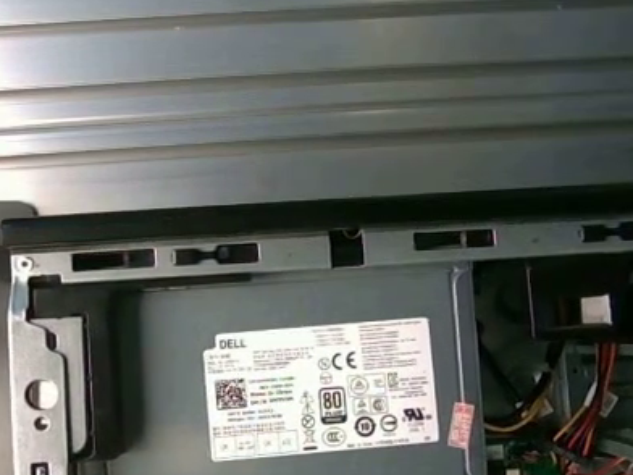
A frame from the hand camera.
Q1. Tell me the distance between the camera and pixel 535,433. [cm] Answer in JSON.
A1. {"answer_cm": 34.7}

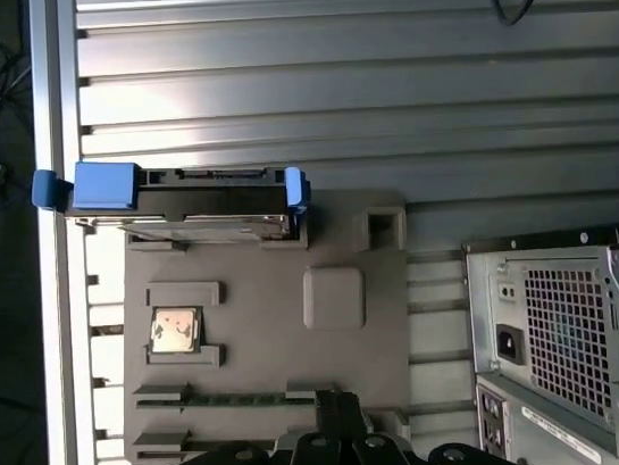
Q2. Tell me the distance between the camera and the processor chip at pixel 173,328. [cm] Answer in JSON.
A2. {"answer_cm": 33.0}

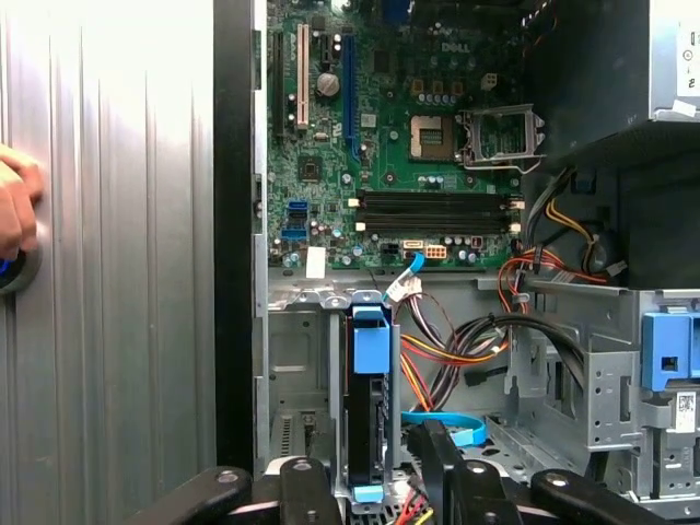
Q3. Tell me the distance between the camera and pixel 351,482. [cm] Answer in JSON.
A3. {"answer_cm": 25.1}

